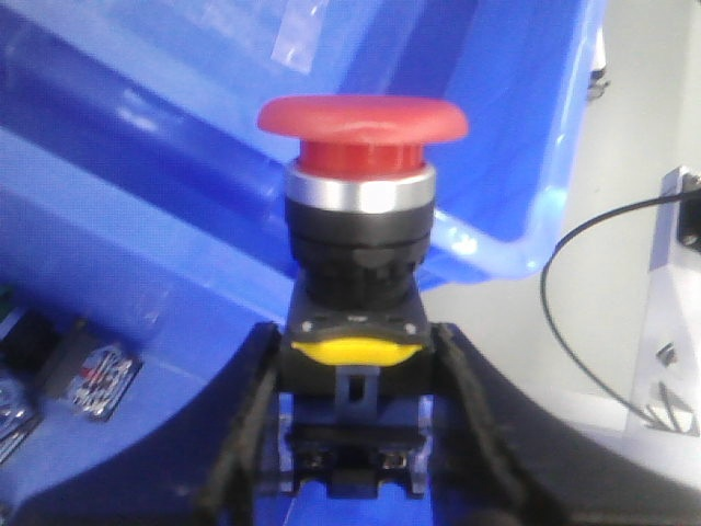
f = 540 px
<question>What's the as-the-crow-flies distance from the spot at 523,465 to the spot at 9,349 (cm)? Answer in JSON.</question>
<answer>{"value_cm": 25}</answer>
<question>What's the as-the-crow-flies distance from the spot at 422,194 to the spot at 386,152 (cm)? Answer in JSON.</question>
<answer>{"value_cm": 1}</answer>
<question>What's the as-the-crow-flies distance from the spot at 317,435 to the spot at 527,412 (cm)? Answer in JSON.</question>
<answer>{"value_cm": 3}</answer>
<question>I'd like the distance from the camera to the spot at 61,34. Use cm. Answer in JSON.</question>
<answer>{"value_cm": 17}</answer>
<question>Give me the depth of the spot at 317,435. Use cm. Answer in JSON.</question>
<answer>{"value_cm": 7}</answer>
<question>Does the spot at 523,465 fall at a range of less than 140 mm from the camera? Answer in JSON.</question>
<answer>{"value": true}</answer>
